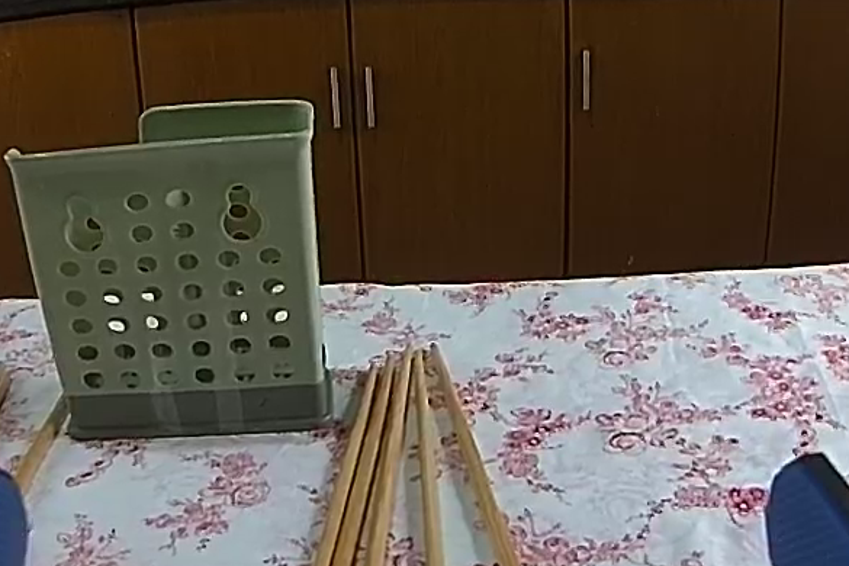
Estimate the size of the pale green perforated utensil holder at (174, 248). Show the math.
Real size ≈ 15.3 cm
Edges: (158, 108), (178, 434)
Apparent size = √((178 - 158)² + (434 - 108)²) = 327 px
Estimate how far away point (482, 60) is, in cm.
151.0
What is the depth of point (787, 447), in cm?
37.0
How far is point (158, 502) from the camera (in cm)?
35.0
